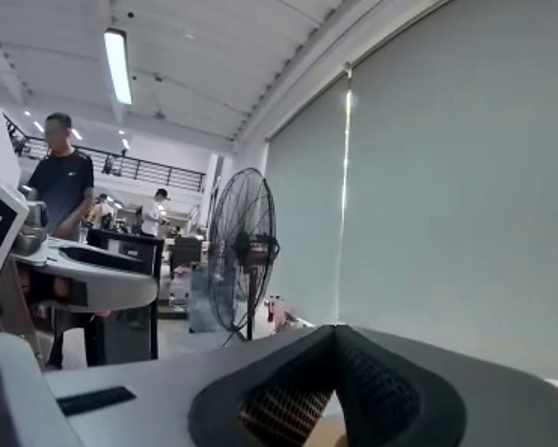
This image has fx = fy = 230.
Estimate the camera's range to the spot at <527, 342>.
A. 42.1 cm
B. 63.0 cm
A. 42.1 cm
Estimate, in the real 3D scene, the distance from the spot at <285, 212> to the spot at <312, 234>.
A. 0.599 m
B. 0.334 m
A. 0.599 m
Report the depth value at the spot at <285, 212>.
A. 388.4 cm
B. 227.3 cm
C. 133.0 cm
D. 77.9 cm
B. 227.3 cm
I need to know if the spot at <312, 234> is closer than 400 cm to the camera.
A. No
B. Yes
B. Yes
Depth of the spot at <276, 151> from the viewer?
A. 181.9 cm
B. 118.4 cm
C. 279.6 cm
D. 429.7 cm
C. 279.6 cm
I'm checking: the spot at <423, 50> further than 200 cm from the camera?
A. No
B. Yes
A. No
